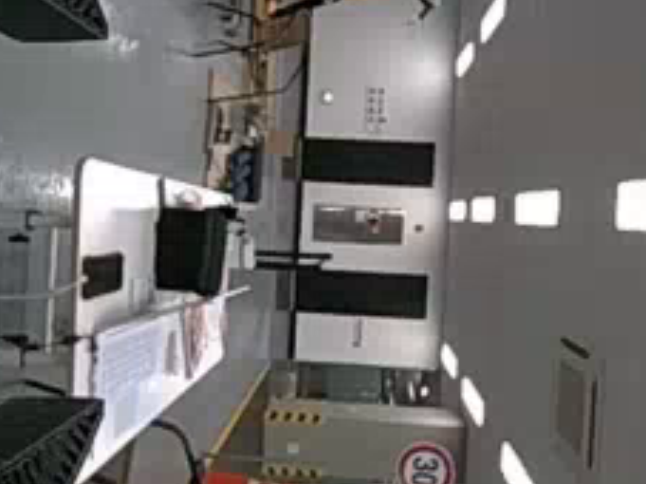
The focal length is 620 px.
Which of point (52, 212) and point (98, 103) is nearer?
point (52, 212)

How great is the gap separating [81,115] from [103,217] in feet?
5.29

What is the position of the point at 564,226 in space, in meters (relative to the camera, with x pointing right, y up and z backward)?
(1.750, 0.115, -4.415)

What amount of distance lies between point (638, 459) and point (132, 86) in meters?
3.25

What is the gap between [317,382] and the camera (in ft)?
29.08

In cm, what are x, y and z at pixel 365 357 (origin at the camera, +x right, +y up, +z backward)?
(60.6, -162.0, -875.3)

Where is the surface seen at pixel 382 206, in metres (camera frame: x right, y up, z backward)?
(0.837, 0.503, -8.594)

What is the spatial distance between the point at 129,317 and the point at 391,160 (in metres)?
7.45

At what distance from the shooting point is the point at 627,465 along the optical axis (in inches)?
131.58

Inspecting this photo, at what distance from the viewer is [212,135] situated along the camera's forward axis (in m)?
4.54

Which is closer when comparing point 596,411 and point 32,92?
point 32,92

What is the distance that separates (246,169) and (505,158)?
104.88 inches

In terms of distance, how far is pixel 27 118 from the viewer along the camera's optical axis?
2186 mm

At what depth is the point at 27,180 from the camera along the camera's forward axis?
2.19 meters

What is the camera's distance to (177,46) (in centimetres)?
378.0

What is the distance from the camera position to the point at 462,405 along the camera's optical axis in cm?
765.0

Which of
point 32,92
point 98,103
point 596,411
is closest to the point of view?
point 32,92

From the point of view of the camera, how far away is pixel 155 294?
1.50 m

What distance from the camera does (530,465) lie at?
5007mm

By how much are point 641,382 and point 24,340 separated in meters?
3.04

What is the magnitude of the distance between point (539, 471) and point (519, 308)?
4.485 feet

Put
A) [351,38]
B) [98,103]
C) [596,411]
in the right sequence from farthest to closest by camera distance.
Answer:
[351,38]
[596,411]
[98,103]
